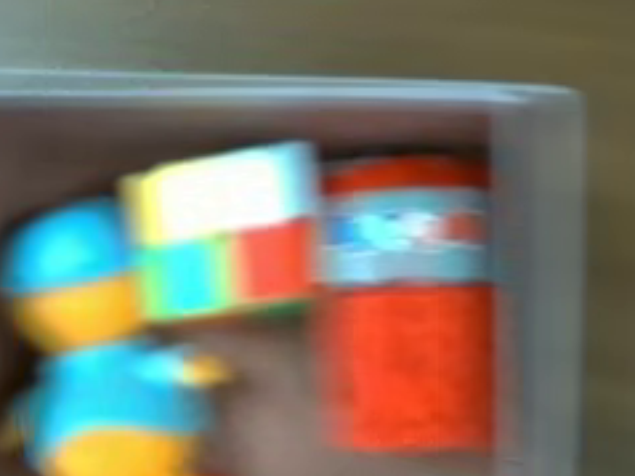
1. Is it wrong to say that the red toy sits left of the colour-tiled cube at 221,206 from the camera's point of view?
yes
2. Sliding the colour-tiled cube at 221,206 straight sideways in the image until it meets the red toy, which direction would it travel: left or right?
right
3. If the screen darkens row by row starting at the bottom, which of the colour-tiled cube at 221,206 or the red toy goes dark first?
the red toy
4. Suppose the picture is drawn on a screen starting at its top row. Which shows up first, the red toy or the colour-tiled cube at 221,206?
the colour-tiled cube
